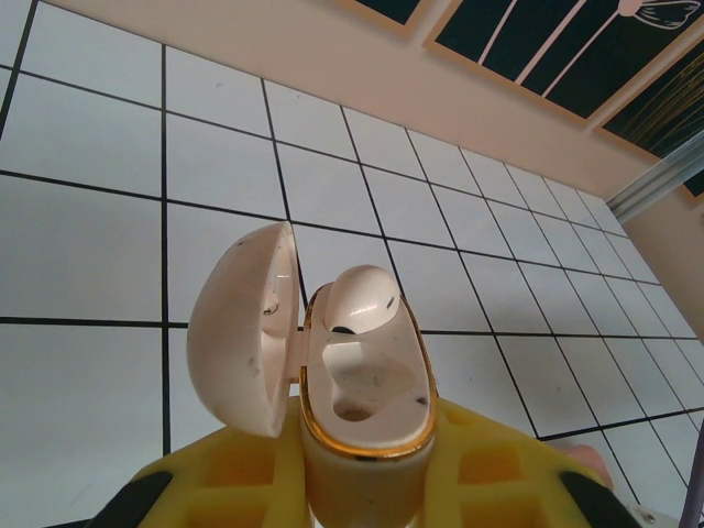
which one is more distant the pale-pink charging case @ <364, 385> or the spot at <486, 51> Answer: spot at <486, 51>
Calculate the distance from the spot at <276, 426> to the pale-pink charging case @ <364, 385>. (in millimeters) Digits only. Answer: 17
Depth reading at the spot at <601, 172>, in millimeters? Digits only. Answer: 767
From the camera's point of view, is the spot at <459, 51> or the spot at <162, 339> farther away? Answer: spot at <459, 51>
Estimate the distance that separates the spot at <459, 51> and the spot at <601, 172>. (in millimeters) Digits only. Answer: 426
